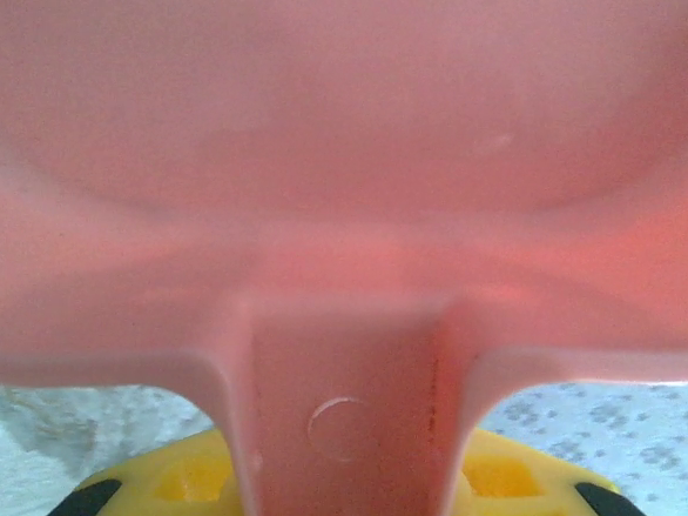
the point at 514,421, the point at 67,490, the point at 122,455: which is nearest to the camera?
the point at 67,490

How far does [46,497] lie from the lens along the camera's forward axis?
381 millimetres

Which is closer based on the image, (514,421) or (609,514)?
(609,514)

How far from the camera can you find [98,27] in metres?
0.07

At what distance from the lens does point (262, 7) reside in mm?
66

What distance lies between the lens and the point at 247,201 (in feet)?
0.24

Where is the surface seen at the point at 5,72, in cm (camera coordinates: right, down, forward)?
(-5.1, -2.8, 6.8)

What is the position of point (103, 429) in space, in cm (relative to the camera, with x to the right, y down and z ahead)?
(-23.6, 16.9, 44.5)

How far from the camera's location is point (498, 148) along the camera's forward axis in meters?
0.07

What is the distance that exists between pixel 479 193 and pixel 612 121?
2.3 cm

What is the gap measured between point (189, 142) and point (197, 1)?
2.0 centimetres

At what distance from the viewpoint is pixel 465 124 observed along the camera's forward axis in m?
0.07

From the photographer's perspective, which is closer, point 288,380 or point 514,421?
point 288,380

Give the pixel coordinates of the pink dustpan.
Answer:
[334,155]

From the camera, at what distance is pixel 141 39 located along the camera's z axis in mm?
68

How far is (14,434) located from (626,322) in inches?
17.52

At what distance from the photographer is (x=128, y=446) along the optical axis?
0.47 metres
